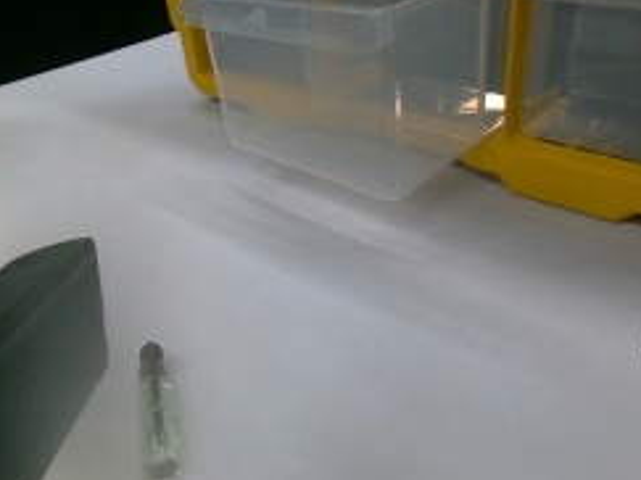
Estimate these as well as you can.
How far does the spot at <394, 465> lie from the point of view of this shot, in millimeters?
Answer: It's 166 mm away.
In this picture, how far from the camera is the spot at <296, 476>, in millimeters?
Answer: Roughly 166 mm.
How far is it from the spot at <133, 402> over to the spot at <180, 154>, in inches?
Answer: Looks like 8.0 in.
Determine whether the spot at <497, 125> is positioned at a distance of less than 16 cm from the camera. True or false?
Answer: false
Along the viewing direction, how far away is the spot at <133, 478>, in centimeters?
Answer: 17.0 cm or so.
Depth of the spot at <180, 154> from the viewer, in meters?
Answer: 0.363 m.
